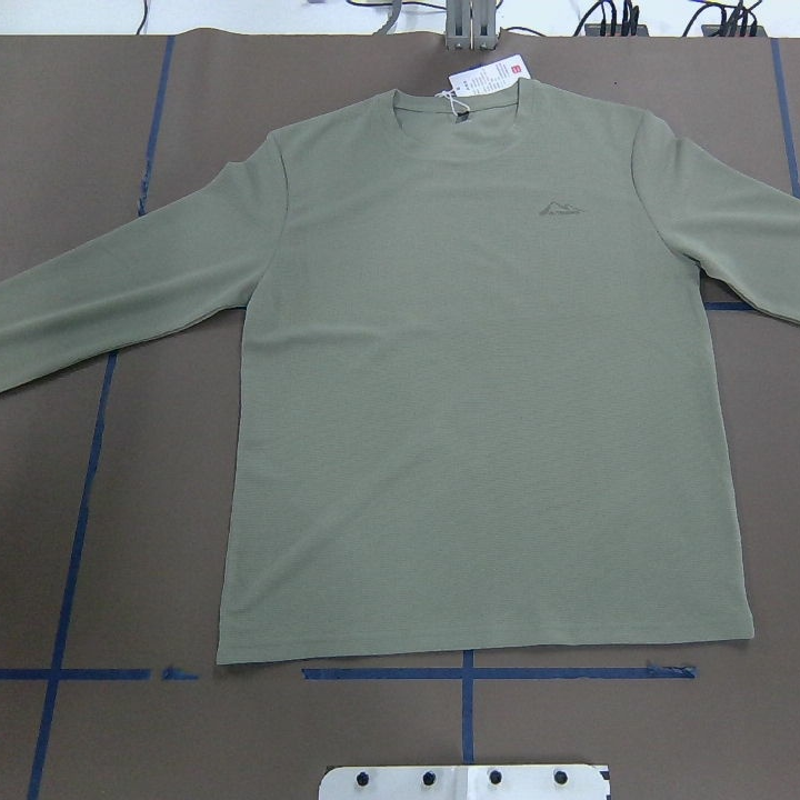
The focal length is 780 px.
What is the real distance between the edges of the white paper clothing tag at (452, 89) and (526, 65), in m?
0.104
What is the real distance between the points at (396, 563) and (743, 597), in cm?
35.2
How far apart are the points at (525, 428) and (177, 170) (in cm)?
54.0
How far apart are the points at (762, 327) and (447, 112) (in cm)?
47.2
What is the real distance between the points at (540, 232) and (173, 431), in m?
0.475
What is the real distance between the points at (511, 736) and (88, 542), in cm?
46.9
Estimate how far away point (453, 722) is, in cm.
73.9
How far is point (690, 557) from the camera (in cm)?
79.5
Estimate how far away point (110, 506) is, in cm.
81.4
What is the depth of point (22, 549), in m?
0.792
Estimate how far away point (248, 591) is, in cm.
77.5
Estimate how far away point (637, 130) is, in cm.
97.8
